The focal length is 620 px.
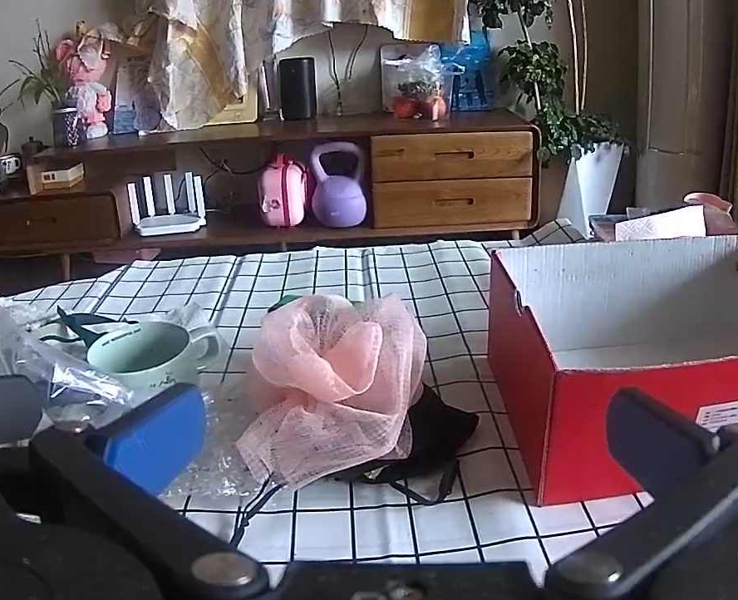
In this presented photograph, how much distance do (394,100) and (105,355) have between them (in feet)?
5.49

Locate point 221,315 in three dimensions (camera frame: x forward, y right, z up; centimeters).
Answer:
(68.5, -16.6, -1.9)

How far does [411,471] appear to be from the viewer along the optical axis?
0.42 metres

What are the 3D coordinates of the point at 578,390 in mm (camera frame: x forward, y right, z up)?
(345, 121, -54)

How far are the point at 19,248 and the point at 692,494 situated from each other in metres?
2.32

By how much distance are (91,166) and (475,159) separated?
1.32 metres

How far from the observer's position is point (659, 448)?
10.3 cm

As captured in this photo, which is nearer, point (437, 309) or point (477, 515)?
point (477, 515)

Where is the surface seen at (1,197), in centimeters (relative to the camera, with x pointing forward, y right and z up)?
(191.9, -132.5, 33.6)

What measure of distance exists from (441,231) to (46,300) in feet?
4.59

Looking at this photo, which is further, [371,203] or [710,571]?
[371,203]

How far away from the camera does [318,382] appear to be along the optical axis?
394mm

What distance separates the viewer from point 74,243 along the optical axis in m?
1.97

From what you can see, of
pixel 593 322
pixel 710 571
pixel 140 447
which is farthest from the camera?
pixel 593 322

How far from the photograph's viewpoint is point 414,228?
76.81 inches

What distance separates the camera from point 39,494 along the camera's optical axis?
0.09 meters

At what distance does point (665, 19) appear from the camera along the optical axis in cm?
165.3

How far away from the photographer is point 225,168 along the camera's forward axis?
219.1 centimetres

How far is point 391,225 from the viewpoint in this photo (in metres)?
1.95

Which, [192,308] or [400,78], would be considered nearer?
[192,308]

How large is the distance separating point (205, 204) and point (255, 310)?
1.61 meters

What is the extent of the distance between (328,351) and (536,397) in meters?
0.14

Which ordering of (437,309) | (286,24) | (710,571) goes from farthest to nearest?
(286,24)
(437,309)
(710,571)
